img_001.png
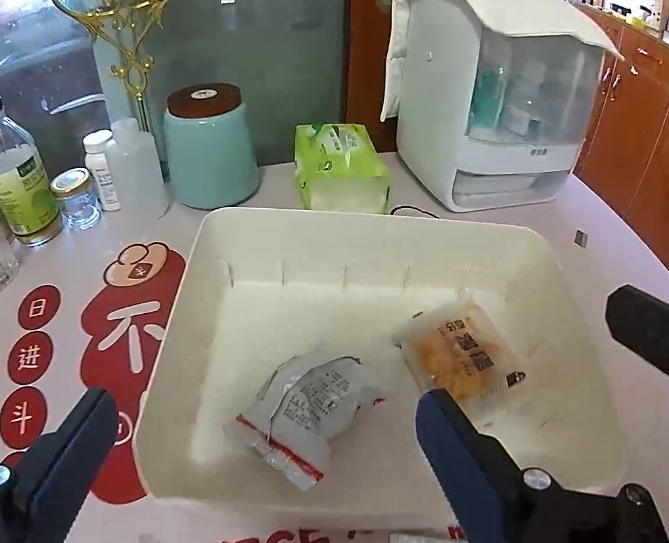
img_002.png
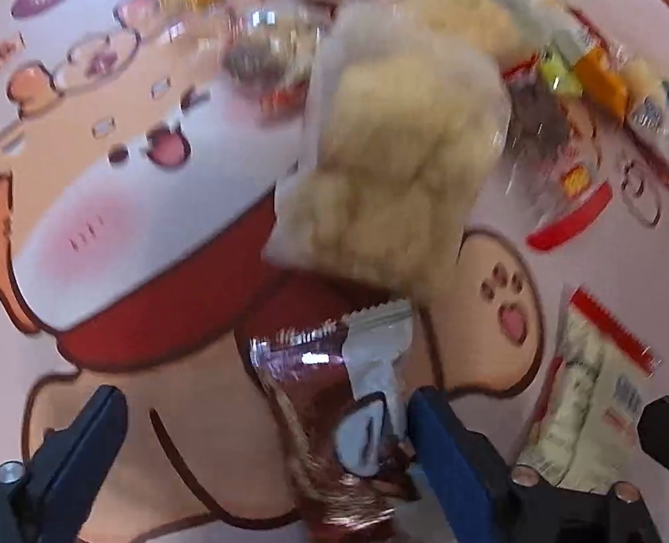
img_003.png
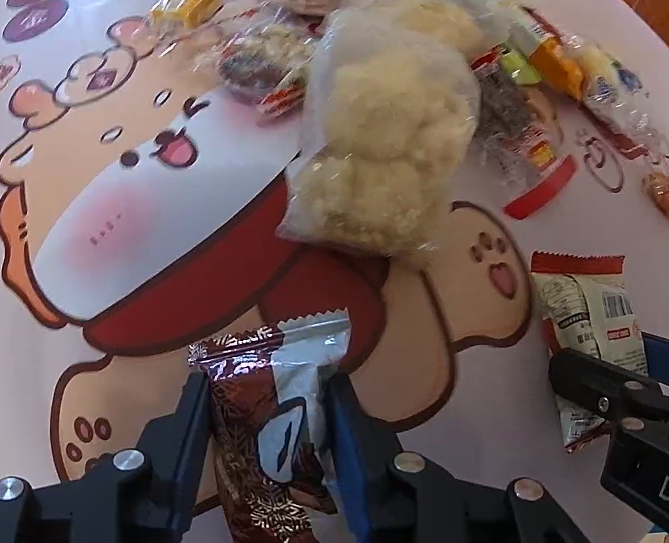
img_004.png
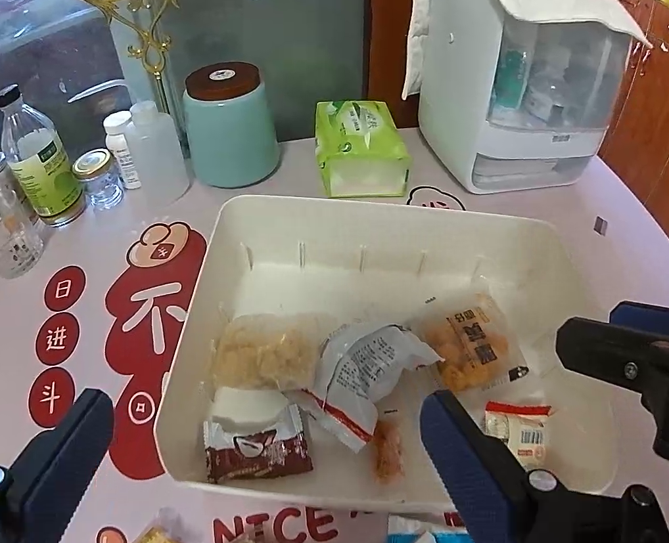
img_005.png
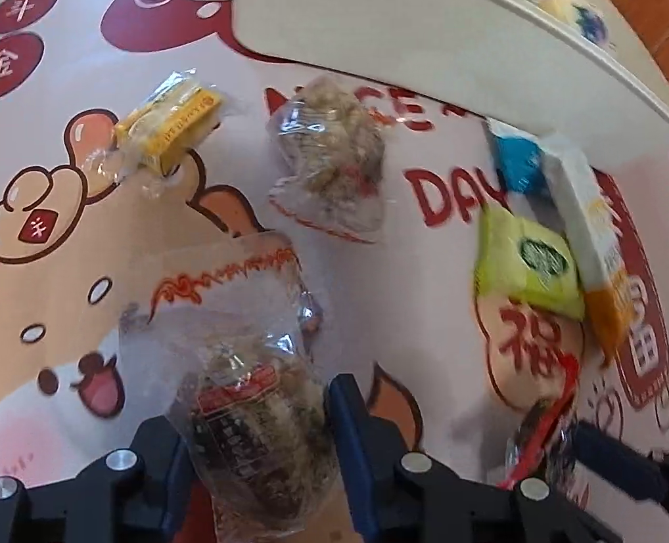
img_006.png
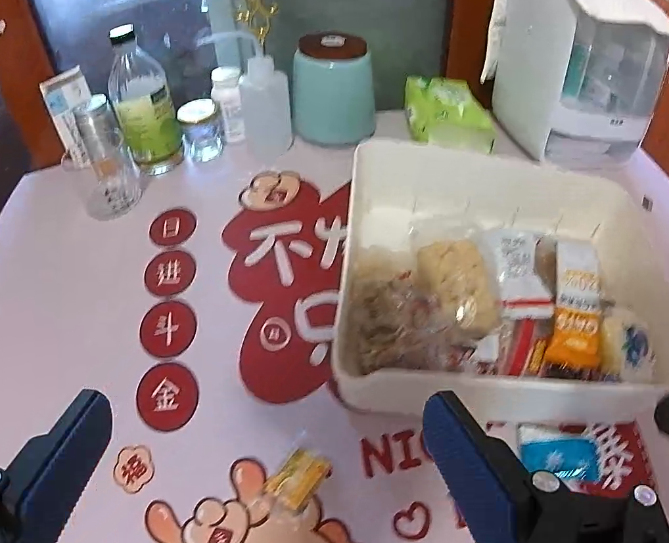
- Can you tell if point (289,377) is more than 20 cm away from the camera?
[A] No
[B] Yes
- [B]
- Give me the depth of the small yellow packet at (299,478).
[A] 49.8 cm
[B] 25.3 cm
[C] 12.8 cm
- [B]
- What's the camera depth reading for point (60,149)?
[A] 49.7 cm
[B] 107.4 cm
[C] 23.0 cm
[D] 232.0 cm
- [A]
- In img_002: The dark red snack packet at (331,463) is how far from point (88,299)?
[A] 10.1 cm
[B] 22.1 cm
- [A]
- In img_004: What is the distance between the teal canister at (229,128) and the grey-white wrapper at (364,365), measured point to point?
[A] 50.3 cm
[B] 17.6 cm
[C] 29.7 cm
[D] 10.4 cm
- [C]
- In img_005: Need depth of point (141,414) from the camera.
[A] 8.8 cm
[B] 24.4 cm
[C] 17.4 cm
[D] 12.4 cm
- [D]
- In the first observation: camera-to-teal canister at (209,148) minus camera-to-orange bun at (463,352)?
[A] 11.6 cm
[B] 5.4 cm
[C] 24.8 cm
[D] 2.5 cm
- [A]
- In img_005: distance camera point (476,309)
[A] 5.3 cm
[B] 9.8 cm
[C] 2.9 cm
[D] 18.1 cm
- [D]
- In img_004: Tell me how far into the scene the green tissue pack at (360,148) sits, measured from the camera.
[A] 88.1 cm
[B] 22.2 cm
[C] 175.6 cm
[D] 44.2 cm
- [D]
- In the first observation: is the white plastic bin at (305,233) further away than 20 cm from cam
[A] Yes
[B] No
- [A]
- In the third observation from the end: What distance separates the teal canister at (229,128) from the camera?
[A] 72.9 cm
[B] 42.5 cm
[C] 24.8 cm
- [B]
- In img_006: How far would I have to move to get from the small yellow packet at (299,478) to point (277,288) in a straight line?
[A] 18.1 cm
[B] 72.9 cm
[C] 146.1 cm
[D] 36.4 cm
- [A]
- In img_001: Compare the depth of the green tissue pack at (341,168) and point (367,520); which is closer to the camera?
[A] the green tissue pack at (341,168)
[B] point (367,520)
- [B]
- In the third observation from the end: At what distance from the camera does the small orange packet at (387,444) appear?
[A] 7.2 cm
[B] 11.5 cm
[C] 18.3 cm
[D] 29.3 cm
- [D]
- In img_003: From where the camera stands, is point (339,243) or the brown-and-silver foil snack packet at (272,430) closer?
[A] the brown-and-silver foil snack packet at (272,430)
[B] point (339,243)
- [A]
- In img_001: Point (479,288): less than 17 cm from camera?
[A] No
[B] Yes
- [A]
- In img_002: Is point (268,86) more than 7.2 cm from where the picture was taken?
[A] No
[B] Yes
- [B]
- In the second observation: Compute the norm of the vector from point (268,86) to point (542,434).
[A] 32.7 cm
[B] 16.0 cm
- [B]
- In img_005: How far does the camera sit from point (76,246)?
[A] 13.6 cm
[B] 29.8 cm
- [A]
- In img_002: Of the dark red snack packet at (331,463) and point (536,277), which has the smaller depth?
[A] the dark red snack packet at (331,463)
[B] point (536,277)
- [A]
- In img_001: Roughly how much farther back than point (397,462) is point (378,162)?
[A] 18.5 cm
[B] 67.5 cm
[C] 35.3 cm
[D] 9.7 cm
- [A]
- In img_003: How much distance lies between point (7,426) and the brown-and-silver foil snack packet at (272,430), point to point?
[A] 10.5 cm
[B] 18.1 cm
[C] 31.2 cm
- [A]
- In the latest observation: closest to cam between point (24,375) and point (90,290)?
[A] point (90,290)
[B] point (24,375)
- [B]
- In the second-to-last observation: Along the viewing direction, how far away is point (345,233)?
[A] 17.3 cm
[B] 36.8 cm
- [A]
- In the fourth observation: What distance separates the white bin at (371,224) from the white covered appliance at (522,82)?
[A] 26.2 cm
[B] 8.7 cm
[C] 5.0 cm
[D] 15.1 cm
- [A]
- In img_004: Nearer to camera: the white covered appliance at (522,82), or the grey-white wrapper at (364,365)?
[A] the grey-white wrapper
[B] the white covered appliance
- [A]
